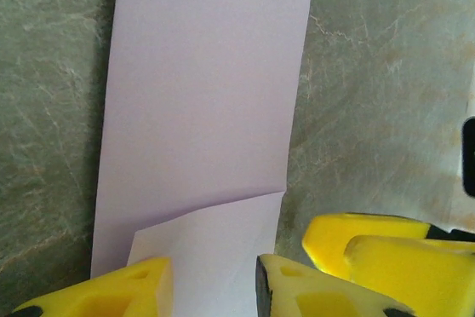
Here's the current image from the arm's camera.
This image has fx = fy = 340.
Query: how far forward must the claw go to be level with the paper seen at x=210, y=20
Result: 50 millimetres
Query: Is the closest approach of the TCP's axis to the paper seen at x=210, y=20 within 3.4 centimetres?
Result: nope
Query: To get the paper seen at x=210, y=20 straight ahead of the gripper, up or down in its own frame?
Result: up
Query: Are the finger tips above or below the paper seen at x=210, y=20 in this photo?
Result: below
